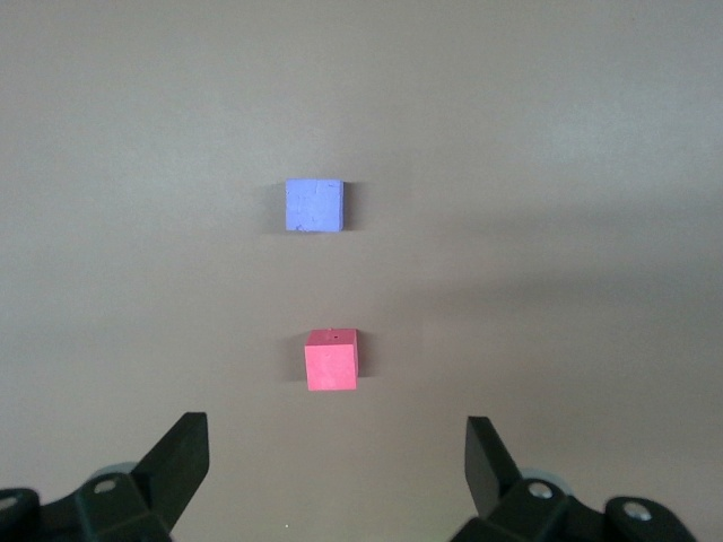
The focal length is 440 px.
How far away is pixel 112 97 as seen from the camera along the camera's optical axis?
535mm

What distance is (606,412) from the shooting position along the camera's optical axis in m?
0.60

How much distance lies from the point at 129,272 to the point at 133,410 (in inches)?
7.87

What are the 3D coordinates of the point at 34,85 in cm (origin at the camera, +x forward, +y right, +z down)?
(53.4, -40.6, -23.4)

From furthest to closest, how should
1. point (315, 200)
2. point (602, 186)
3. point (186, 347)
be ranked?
point (186, 347) > point (602, 186) > point (315, 200)

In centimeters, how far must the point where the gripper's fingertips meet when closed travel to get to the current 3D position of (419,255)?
41.7

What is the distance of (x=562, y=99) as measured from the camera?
0.52m

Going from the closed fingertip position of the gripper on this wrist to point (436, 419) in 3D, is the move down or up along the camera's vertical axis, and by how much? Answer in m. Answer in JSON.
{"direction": "down", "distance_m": 0.137}

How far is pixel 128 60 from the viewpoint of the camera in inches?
20.73

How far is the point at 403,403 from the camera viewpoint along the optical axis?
1.981 ft

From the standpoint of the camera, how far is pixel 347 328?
1.920 feet

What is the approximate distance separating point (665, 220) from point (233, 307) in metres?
0.57

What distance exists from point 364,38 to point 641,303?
484mm

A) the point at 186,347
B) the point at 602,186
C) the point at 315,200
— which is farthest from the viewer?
the point at 186,347

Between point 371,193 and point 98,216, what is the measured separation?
354 mm

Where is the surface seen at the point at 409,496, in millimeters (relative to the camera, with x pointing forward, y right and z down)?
(631, 64, 320)

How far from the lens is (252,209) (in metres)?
0.56

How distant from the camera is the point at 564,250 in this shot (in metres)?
0.56

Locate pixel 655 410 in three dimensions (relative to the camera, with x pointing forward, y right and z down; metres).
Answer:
(0.596, 0.400, 0.185)

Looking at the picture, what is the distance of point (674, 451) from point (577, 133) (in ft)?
1.51

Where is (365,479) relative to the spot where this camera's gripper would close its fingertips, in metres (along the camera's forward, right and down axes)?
(0.464, 0.011, 0.231)

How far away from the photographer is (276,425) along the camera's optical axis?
0.62 m

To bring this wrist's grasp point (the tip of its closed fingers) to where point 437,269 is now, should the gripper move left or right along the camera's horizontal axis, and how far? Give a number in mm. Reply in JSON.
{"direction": "right", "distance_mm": 104}

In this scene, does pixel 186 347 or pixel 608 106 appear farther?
pixel 186 347

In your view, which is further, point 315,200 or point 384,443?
point 384,443

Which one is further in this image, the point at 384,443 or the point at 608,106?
the point at 384,443

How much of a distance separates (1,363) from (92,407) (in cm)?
13.6
